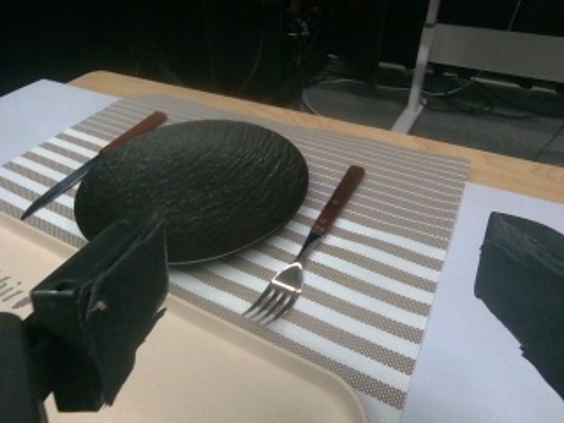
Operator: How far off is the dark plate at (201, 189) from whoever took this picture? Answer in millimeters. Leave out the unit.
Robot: 363
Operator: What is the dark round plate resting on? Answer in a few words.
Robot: A striped placemat
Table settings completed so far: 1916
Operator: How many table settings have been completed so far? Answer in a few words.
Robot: 1916 table settings
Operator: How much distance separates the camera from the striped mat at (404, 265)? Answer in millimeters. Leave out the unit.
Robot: 297
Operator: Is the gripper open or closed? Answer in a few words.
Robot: It is open
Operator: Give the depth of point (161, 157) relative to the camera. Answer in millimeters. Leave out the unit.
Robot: 395
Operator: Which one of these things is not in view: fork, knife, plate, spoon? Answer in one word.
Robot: Spoon
